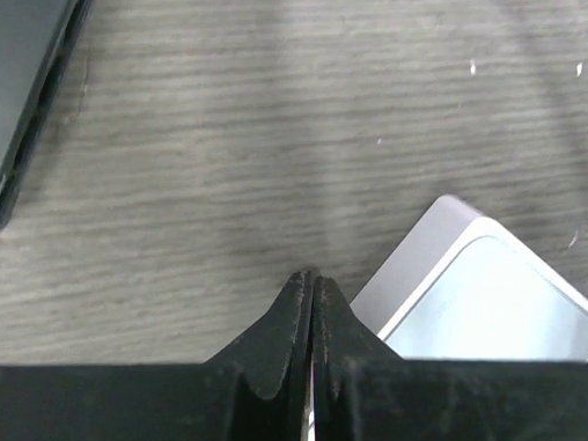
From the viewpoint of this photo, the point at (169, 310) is 14.6 cm away.
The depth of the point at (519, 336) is 14.3 cm.
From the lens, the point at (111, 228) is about 13.5 cm away.
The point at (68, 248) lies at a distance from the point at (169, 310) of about 3.2 cm.
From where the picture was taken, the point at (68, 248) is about 13.5 cm away.
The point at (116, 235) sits 13.6 cm from the camera.
